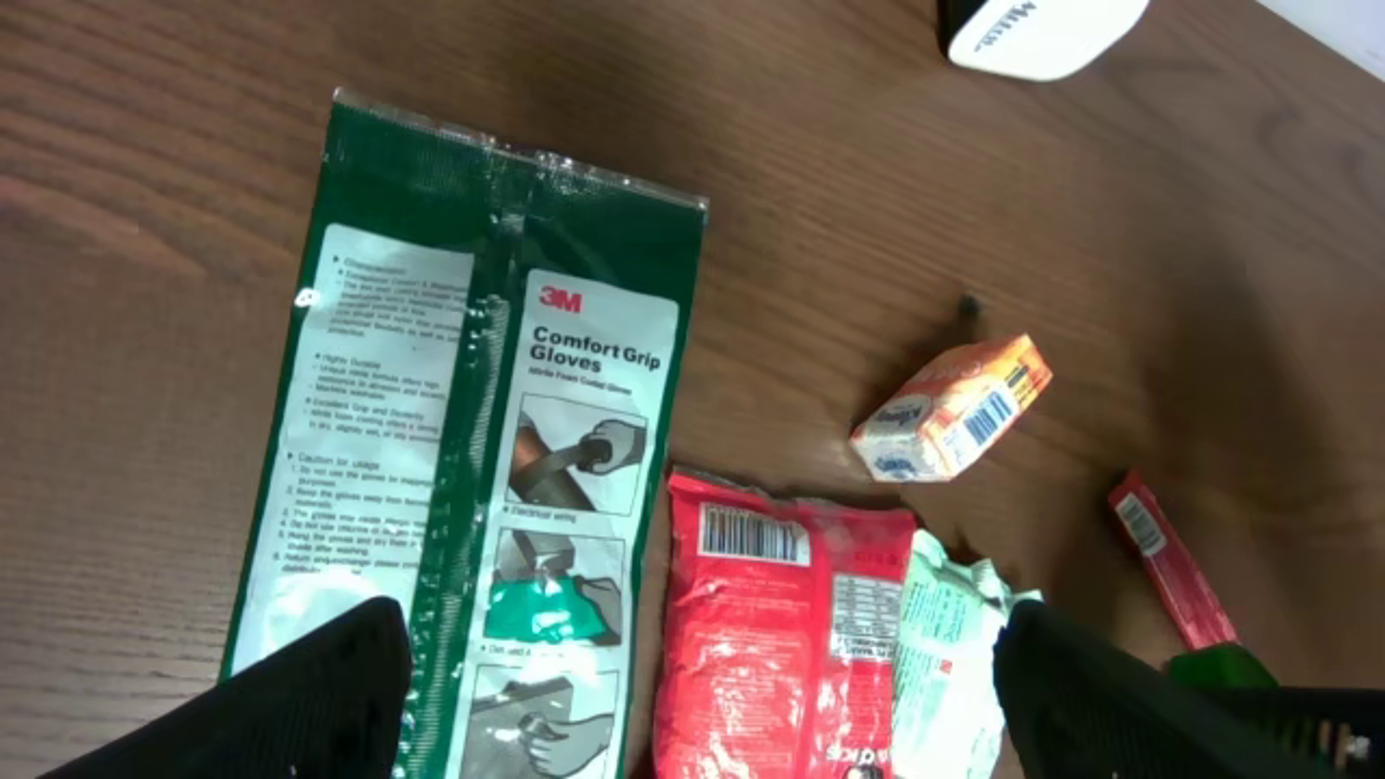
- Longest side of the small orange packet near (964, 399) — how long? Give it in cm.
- about 8.7 cm
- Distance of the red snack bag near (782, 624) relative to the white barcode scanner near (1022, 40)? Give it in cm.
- about 29.4 cm
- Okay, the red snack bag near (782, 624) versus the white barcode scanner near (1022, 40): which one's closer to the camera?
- the red snack bag
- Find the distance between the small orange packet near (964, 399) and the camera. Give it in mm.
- about 281 mm
